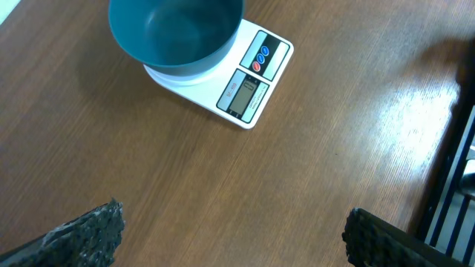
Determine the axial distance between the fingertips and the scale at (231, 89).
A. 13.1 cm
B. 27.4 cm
B
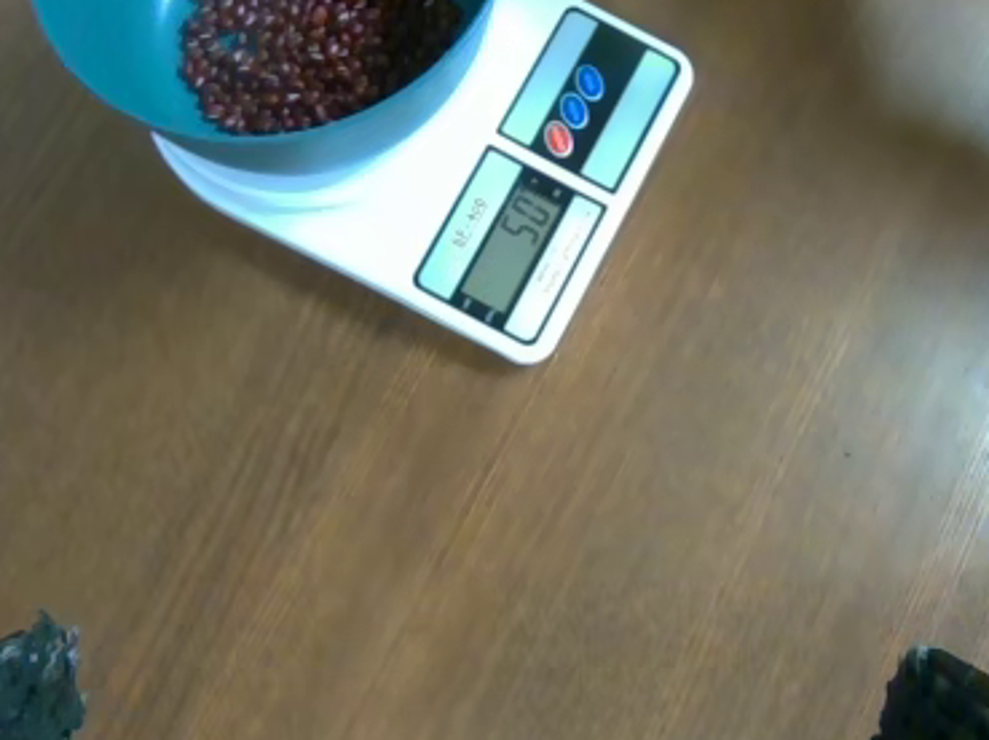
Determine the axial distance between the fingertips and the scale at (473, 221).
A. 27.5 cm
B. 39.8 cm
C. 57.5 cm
A
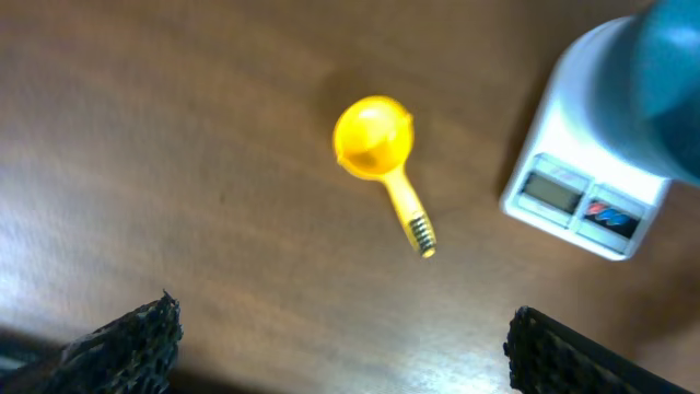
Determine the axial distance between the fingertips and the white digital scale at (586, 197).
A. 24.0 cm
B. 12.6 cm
A
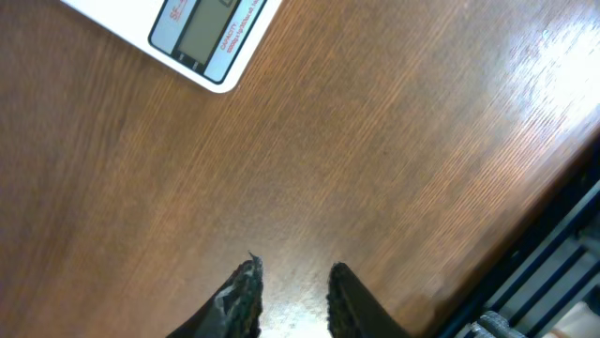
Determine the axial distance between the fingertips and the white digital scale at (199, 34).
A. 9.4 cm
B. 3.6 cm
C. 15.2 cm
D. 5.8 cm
C
